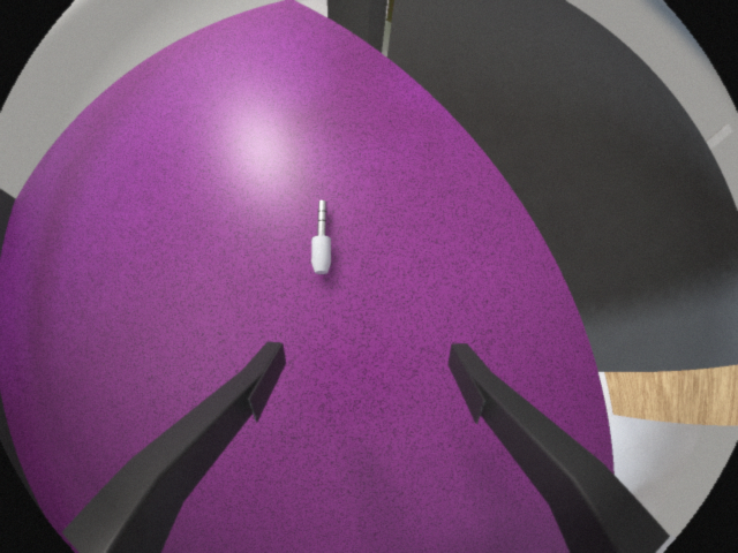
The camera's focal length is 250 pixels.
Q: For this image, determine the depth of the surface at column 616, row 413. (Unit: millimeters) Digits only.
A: 853
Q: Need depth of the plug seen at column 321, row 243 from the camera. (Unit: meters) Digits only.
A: 0.16
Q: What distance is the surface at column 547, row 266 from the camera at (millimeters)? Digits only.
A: 179
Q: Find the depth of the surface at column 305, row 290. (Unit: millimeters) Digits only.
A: 163
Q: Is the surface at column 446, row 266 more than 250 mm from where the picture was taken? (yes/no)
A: no
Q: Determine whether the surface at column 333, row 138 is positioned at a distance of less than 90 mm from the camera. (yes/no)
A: no
